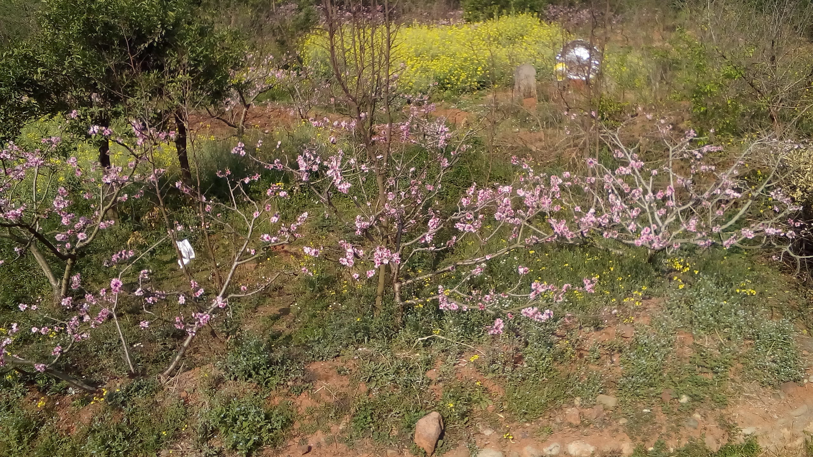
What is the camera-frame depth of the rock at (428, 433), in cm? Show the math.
Edges: (435, 411), (420, 448)
True span parallel to the image plane: about 26.8 cm
Apparent span = sqrt((435 - 420)^2 + (448 - 411)^2) = 40 px
Focal length: about 580 px
Depth = focal length * true span / apparent span = 580 * 26.8 / 40 = 388.6 cm
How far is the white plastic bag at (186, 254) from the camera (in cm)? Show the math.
Edges: (180, 240), (188, 263)
True span parallel to the image plane: about 20.8 cm
Apparent span = sqrt((188 - 180)^2 + (263 - 240)^2) = 24 px
Depth = focal length * true span / apparent span = 580 * 20.8 / 24 = 502.7 cm
